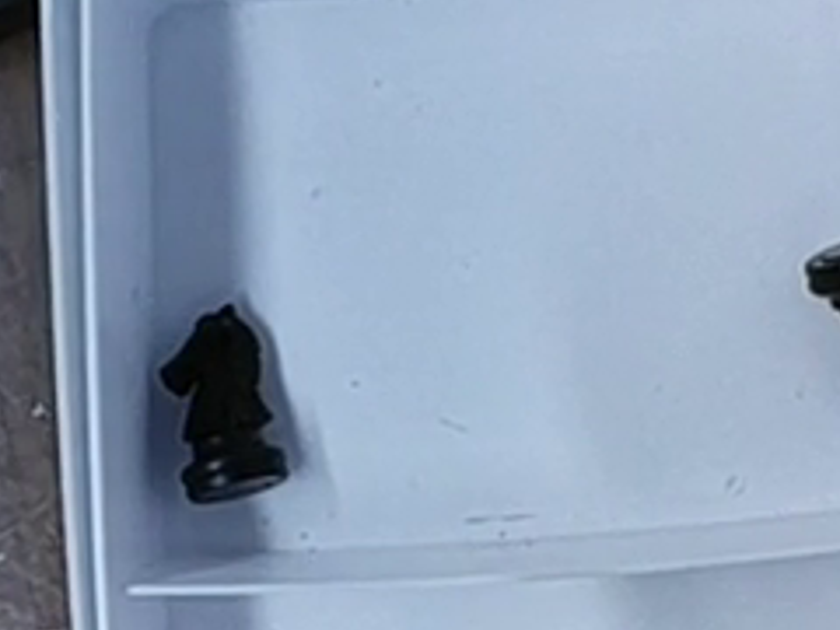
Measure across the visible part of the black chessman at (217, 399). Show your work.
Physical size: about 3.2 cm
Edge pixels: (200, 318), (240, 500)
Size in pixels = sqrt((240 - 200)^2 + (500 - 318)^2) = 186 px
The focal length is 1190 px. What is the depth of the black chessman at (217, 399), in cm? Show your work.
Distance from the camera = focal length * physical size / size in pixels = 1190 * 3.2 / 186 = 20.5 cm
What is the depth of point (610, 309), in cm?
20.1
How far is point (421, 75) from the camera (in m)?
0.209
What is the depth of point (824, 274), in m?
0.193
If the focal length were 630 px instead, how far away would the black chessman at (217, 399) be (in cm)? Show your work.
Distance from the camera = focal length * physical size / size in pixels = 630 * 3.2 / 186 = 10.8 cm
